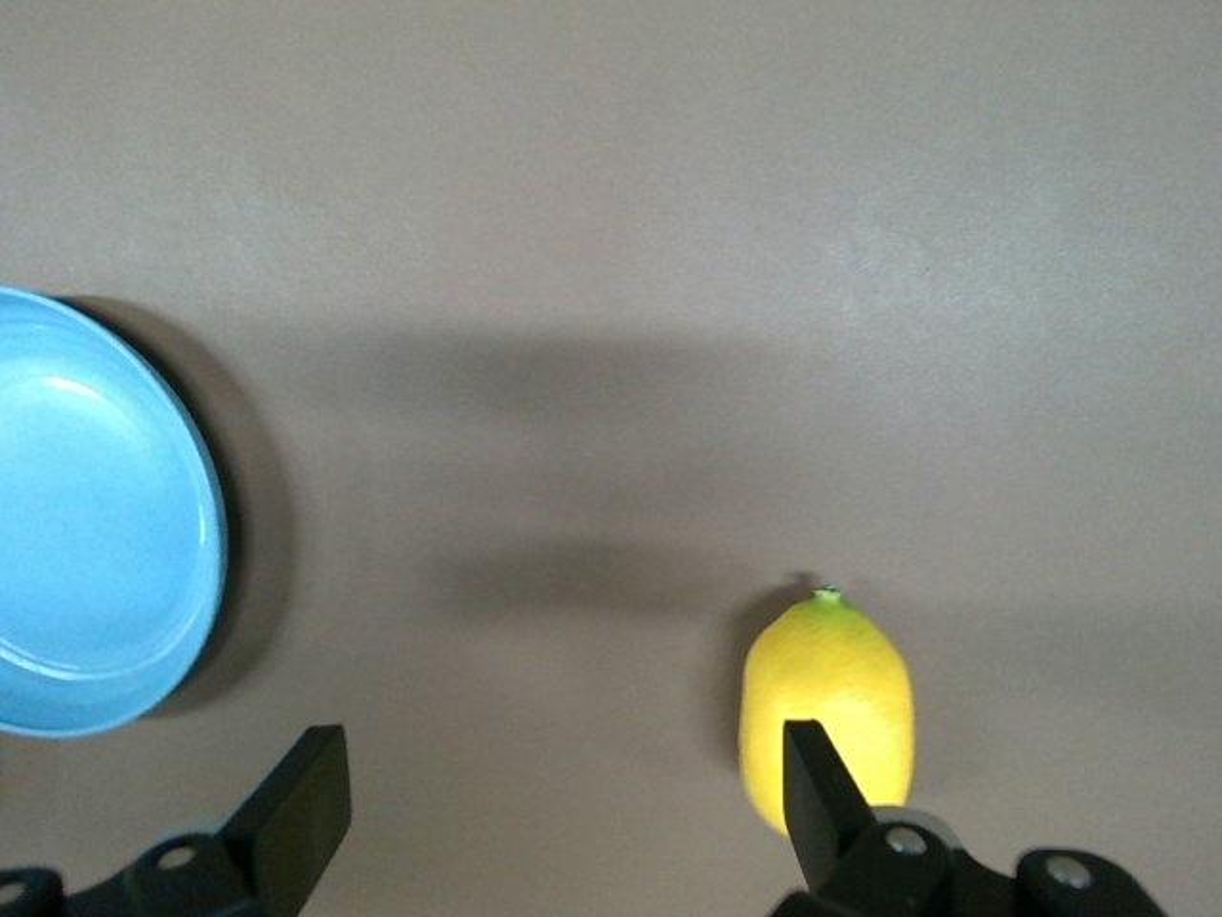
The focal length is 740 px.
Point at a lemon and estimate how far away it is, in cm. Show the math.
Position in the image: (821, 663)
Opposite edges: (739, 724), (910, 684)
Apparent size = sqrt((910 - 739)**2 + (724 - 684)**2) = 176 px
Actual size ~ 6.0 cm
Distance = focal length * actual size / apparent size = 740 * 6.0 / 176 = 25.2 cm
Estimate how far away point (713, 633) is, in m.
0.30
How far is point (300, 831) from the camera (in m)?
0.13
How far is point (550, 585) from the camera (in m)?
0.30
